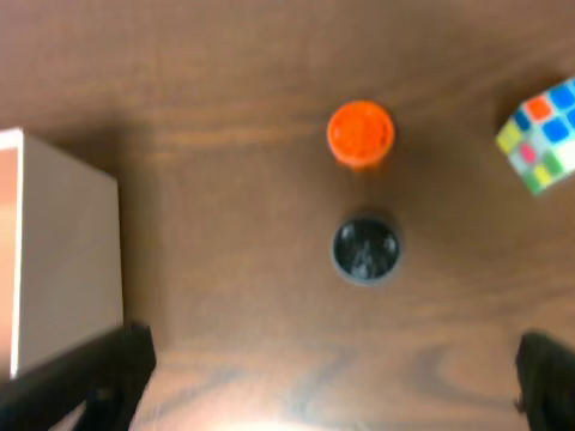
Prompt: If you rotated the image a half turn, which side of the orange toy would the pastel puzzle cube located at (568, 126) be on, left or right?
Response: left

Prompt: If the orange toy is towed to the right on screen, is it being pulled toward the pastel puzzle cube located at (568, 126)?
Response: yes

